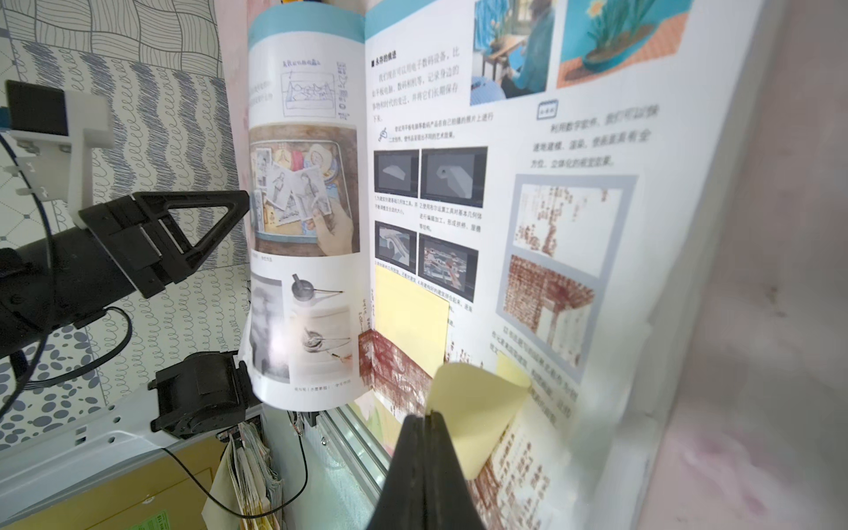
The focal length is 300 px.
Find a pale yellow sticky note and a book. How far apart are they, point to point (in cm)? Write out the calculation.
Pale yellow sticky note: at (410, 313), depth ≈ 19.6 cm
Book: at (490, 155), depth ≈ 13.2 cm
Difference in the image plane ≈ 8.5 cm
Depth difference = 19.6 - 13.2 = 6.4 cm
Distance = √(difference in the image plane² + depth difference²) = √(8.5² + 6.4²) = 10.6 cm
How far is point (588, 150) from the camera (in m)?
0.101
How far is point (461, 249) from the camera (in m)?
0.154
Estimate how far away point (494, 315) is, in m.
0.145
